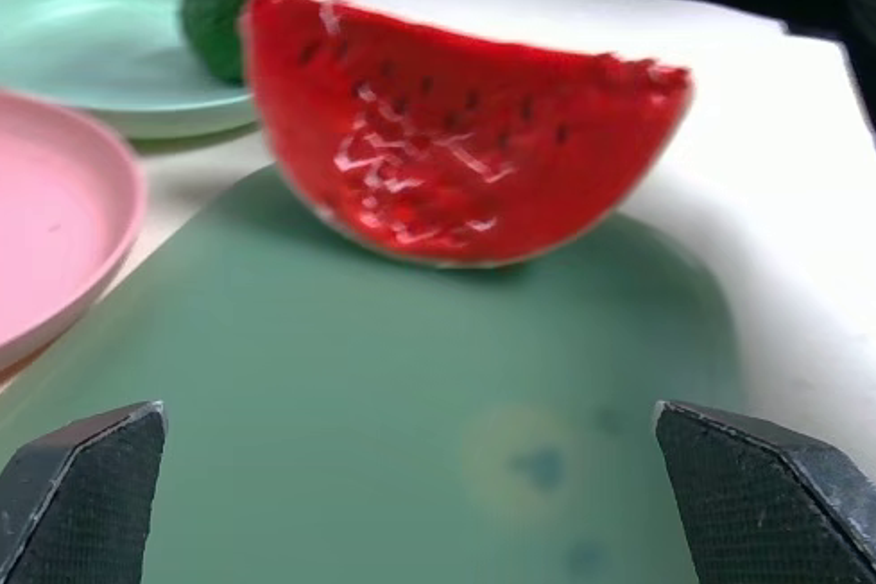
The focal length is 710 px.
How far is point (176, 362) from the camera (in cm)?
22.8
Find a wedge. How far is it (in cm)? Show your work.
Position in the image: (464, 131)
Edge pixels: (257, 107), (639, 180)
Size in pixels = sqrt((639 - 257)^2 + (180 - 107)^2) = 389 px
Real size ≈ 13.8 cm
Distance from the camera = focal length * real size / size in pixels = 710 * 13.8 / 389 = 25.2 cm
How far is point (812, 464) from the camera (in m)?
0.071
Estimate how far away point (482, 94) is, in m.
0.242
